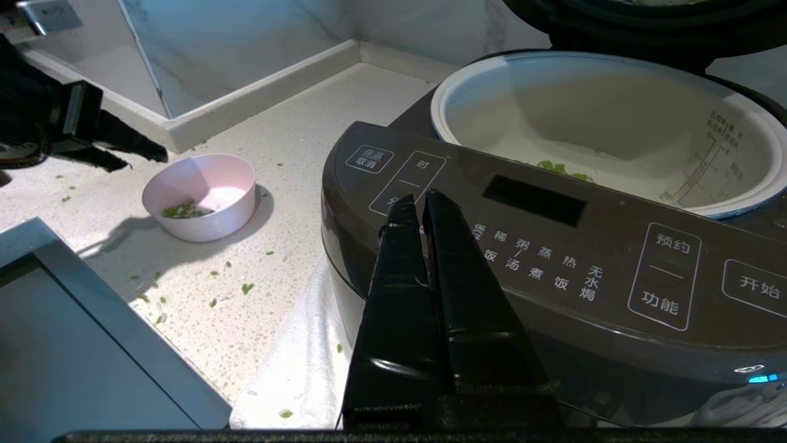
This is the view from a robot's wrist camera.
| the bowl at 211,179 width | 0.12 m |
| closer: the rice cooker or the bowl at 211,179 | the rice cooker |
